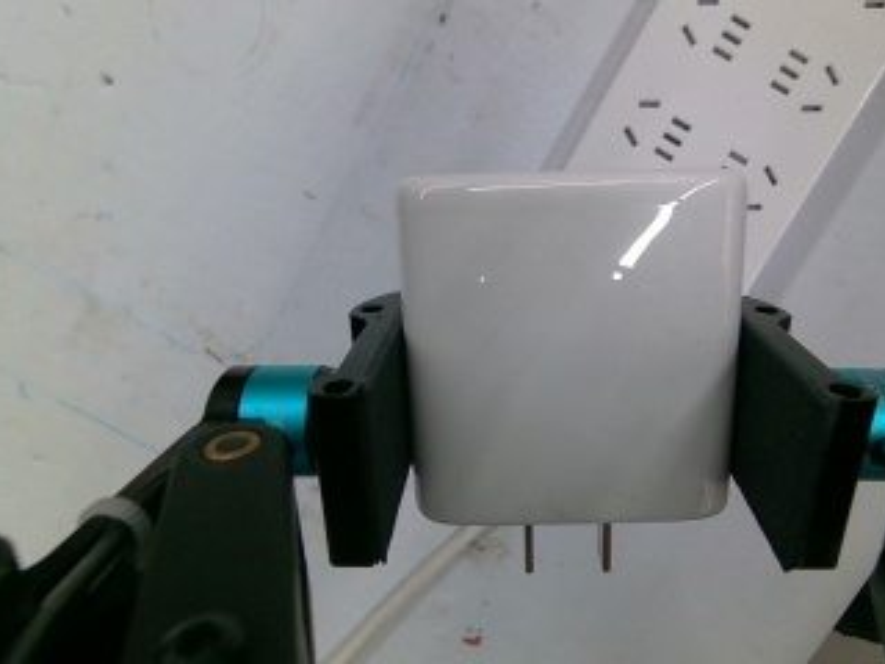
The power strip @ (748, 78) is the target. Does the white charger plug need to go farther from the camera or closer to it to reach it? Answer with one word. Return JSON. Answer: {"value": "farther"}
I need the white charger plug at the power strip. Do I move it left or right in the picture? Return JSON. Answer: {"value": "right"}
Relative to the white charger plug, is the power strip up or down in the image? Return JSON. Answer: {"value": "up"}
